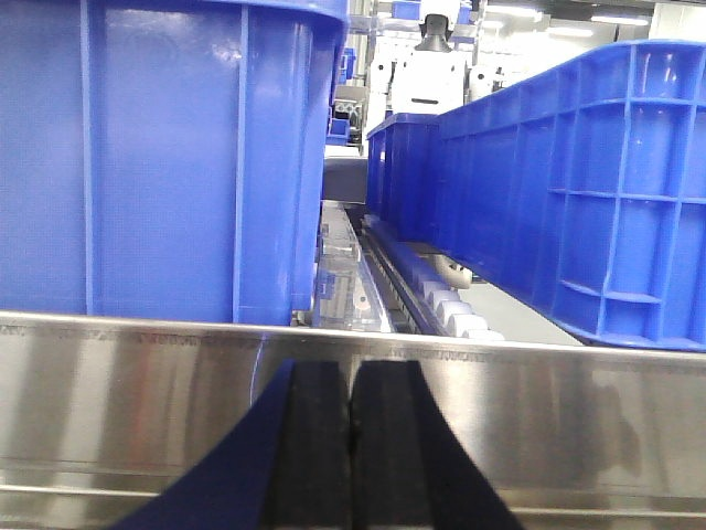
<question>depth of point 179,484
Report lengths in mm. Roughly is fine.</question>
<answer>approx. 72 mm</answer>
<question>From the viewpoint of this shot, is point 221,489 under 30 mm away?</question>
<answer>no</answer>
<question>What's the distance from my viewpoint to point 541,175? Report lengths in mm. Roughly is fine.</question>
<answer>approx. 365 mm</answer>
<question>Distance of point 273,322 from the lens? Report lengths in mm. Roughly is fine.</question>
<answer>approx. 259 mm</answer>
